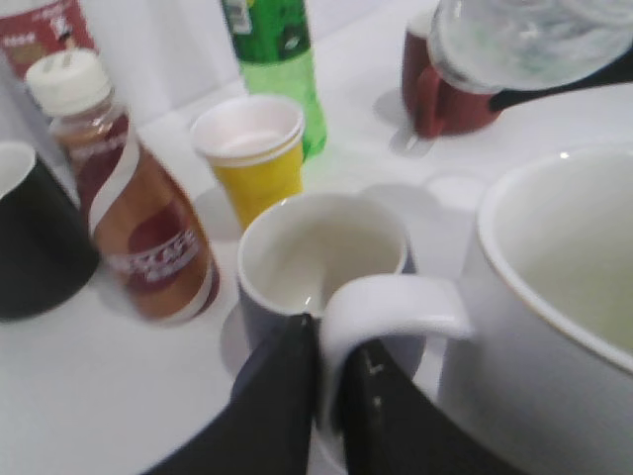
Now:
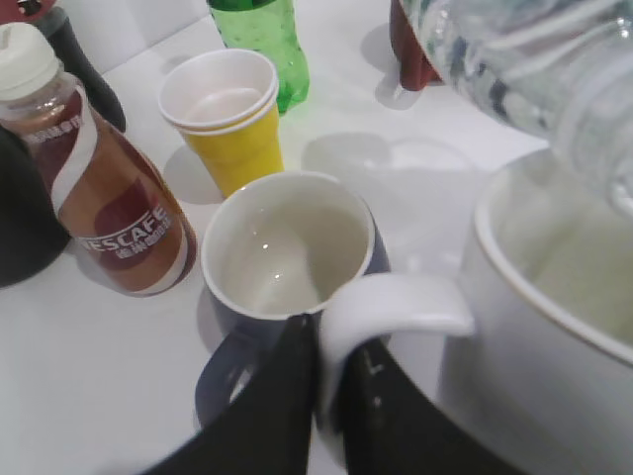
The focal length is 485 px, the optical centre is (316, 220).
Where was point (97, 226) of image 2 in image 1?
[131, 243]
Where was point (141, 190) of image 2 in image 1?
[175, 211]
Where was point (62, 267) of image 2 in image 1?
[84, 301]
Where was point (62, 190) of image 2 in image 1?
[101, 206]
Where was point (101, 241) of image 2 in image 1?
[133, 260]
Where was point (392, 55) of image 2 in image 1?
[404, 113]
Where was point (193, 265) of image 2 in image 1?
[216, 297]
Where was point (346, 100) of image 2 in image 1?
[362, 150]
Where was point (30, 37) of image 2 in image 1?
[89, 59]
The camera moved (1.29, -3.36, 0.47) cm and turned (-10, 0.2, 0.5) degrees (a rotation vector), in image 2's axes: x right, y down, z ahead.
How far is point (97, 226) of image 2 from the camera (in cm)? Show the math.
In image 1: (131, 243)
Lens distortion: small
Corrected for the turn = (131, 243) rotated by (10, -0.2, -0.5) degrees = (128, 160)
Disparity in y = 160 - 226 = -66 px
Pixels from centre = 160 - 220 = -60 px
Depth = (focal length * move down - pixels from centre * move ahead) / disparity = (485 * (-3.36) - (-60) * 0.47) / (-66) = (-1629.6 - (-28.2)) / (-66) = -1601.4 / (-66) = 24.3 cm
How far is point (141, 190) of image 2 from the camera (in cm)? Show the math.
In image 1: (175, 211)
Lens distortion: small
Corrected for the turn = (175, 211) rotated by (10, -0.2, -0.5) degrees = (170, 126)
Disparity in y = 126 - 190 = -64 px
Pixels from centre = 126 - 220 = -94 px
Depth = (focal length * move down - pixels from centre * move ahead) / disparity = (485 * (-3.36) - (-94) * 0.47) / (-64) = (-1629.6 - (-44.18)) / (-64) = -1585.42 / (-64) = 24.8 cm
